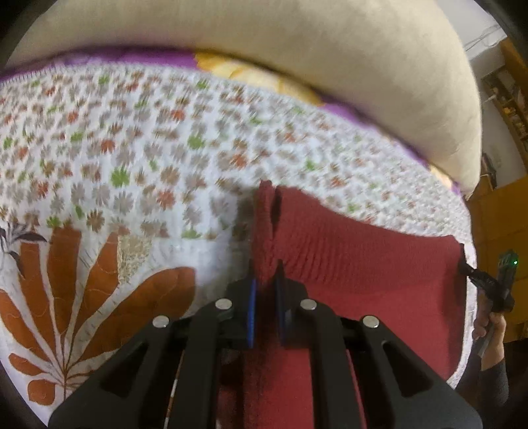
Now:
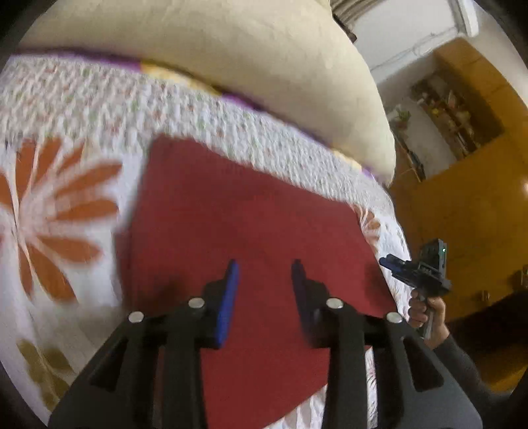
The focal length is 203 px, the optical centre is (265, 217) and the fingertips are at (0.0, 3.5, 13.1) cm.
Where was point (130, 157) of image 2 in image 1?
[207, 247]
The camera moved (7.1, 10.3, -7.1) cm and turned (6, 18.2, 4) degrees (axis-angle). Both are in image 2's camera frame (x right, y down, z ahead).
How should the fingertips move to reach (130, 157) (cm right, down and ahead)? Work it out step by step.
In image 1: (207, 247)
Lens distortion: too large to triangulate
Depth by eye ≈ 17.5 cm
Right of the camera ≈ -14.4 cm
Down from the camera ≈ -6.3 cm
Offset = (right, down, depth) − fingertips = (-14.4, -6.3, 17.5) − (0.0, 3.5, 13.1) = (-14.4, -9.8, 4.4) cm
Between the fingers? no
